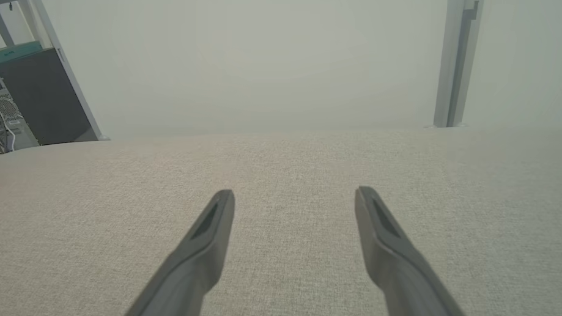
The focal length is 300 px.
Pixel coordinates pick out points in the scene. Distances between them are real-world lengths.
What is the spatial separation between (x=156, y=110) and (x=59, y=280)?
69.1 centimetres

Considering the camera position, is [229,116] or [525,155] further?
[229,116]

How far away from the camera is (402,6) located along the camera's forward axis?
2.054 feet

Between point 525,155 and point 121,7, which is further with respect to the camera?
point 121,7

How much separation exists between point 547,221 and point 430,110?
0.519 metres

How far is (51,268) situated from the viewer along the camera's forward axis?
10.50 inches

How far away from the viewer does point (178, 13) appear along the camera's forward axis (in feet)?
2.397

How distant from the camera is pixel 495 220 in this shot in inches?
9.88

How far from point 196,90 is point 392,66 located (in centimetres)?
49.8

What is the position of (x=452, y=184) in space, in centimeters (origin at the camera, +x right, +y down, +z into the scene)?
(17.5, 2.7, 30.2)

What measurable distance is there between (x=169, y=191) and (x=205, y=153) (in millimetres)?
100

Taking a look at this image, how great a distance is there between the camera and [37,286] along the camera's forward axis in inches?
9.90

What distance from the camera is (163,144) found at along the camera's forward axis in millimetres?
497

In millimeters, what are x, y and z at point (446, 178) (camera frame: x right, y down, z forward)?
(173, 22, 311)

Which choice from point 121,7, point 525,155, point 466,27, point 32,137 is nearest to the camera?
point 525,155

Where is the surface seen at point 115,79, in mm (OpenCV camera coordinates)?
(-460, -218, 859)

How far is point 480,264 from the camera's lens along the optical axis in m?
0.216

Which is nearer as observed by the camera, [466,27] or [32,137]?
[466,27]

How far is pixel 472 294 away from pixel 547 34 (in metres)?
0.669

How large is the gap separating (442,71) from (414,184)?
481mm

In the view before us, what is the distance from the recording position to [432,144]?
0.386m

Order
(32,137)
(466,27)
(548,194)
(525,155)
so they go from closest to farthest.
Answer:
1. (548,194)
2. (525,155)
3. (466,27)
4. (32,137)

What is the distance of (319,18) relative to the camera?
0.671 meters
